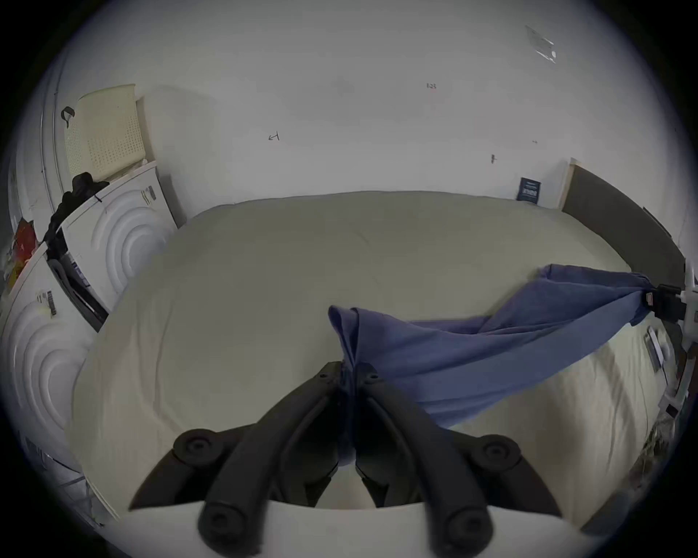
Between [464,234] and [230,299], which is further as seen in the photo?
[464,234]

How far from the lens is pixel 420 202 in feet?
2.266

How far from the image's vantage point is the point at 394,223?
0.558 meters

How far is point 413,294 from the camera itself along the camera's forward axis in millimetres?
351

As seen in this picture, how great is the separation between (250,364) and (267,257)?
0.273m

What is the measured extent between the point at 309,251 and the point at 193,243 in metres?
0.457

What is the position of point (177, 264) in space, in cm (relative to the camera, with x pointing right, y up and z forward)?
(-51.5, 4.6, 47.7)

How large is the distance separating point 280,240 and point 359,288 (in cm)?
28.1

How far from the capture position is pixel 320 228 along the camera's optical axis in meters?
0.560

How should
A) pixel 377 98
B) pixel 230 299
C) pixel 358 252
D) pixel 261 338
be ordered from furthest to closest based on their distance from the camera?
pixel 377 98 → pixel 358 252 → pixel 230 299 → pixel 261 338

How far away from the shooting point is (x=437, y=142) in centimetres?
68.8

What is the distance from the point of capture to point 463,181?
0.795m

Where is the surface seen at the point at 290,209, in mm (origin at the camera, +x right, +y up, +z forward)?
(-212, 252, 693)

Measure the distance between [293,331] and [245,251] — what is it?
0.994 feet

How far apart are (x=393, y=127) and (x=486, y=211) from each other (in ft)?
1.587

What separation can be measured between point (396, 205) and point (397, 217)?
0.331 feet

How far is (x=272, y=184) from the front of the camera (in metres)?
0.811

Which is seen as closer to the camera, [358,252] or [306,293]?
[306,293]

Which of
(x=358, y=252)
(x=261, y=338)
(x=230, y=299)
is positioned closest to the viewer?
(x=261, y=338)

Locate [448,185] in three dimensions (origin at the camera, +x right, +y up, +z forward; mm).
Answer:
(454, 433, 813)

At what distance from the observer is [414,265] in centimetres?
41.2

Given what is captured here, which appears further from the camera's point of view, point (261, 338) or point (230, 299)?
point (230, 299)

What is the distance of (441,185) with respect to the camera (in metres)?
0.814
